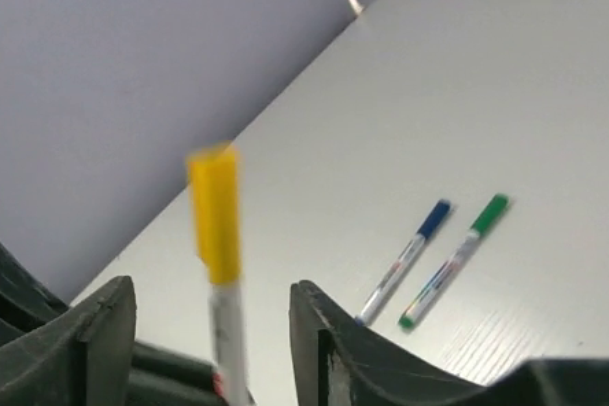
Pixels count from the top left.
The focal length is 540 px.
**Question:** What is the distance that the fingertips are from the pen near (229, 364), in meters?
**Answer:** approximately 0.035 meters

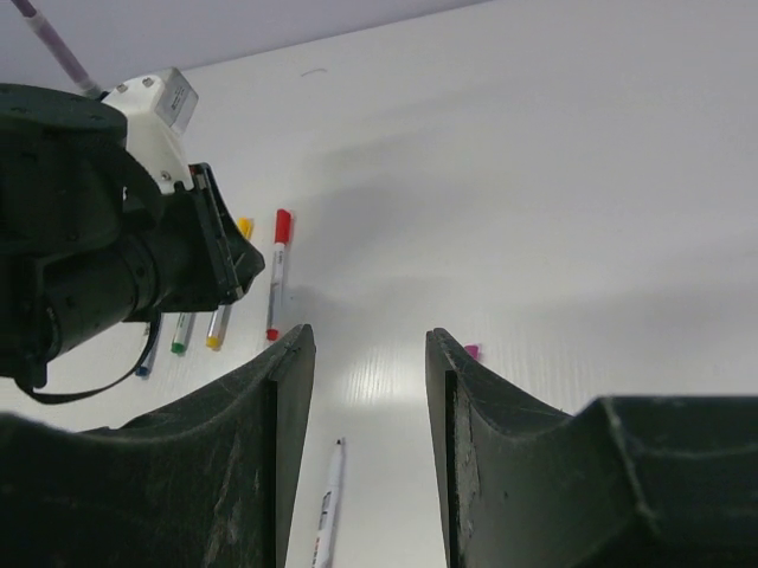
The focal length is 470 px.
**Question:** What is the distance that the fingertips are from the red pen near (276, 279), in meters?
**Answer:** approximately 0.313 meters

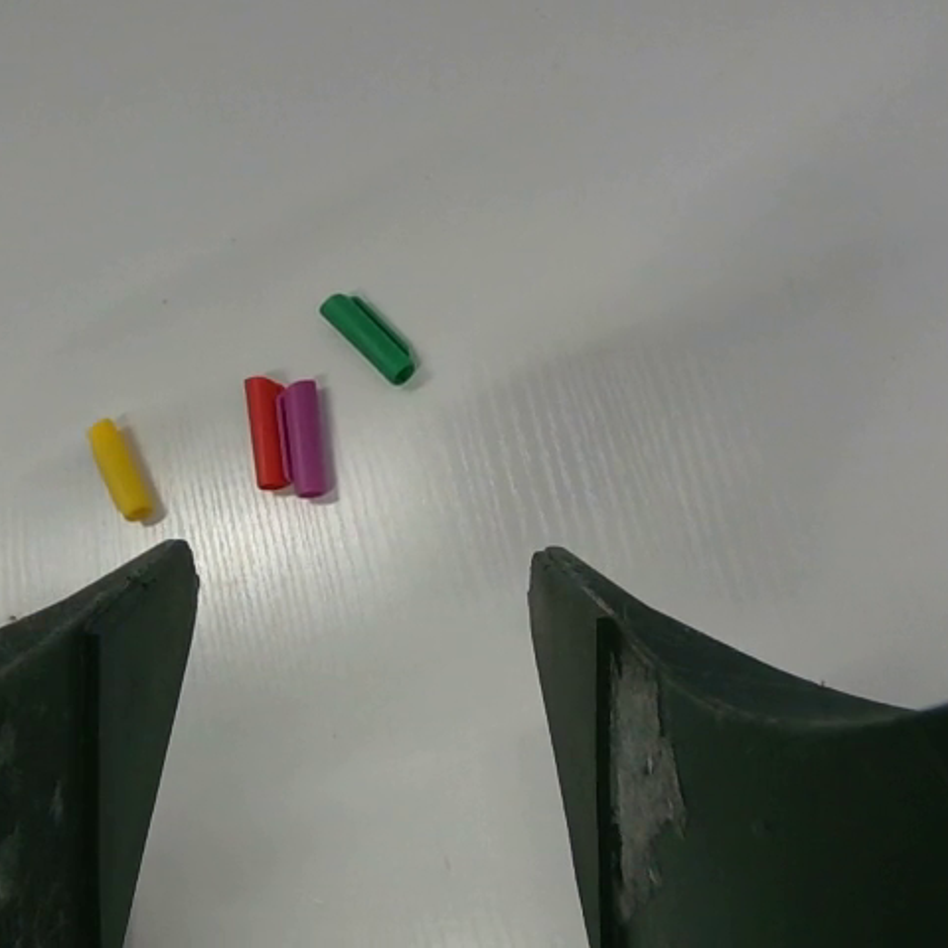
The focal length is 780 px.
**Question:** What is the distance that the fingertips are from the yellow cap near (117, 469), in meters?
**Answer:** approximately 0.177 meters

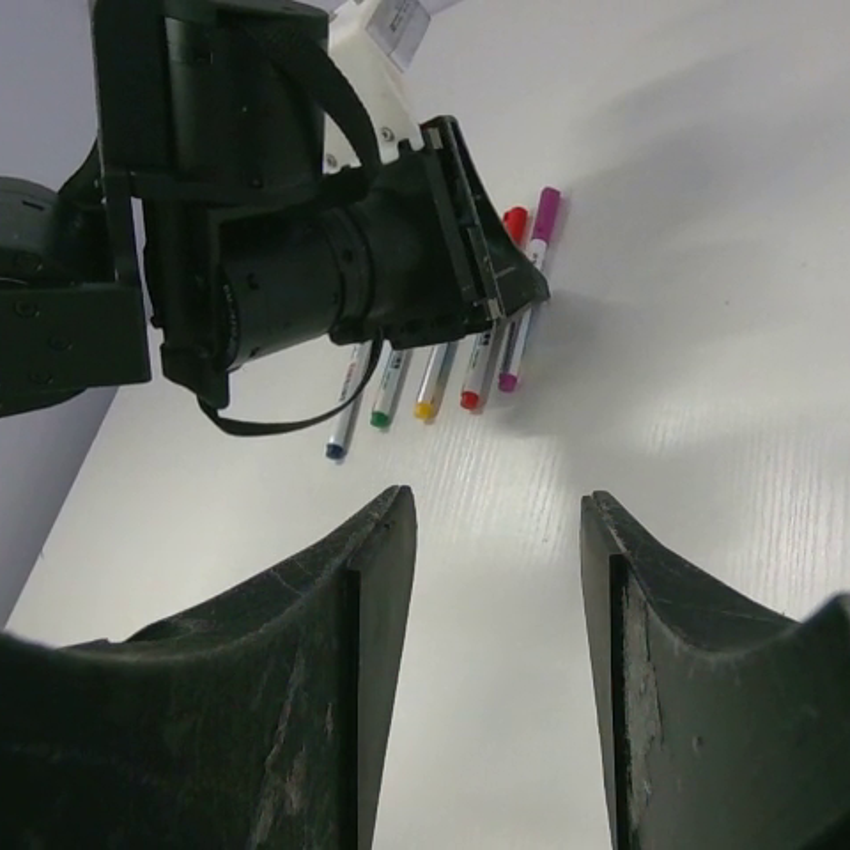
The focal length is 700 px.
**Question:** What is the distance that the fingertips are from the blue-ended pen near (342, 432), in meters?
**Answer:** approximately 0.330 meters

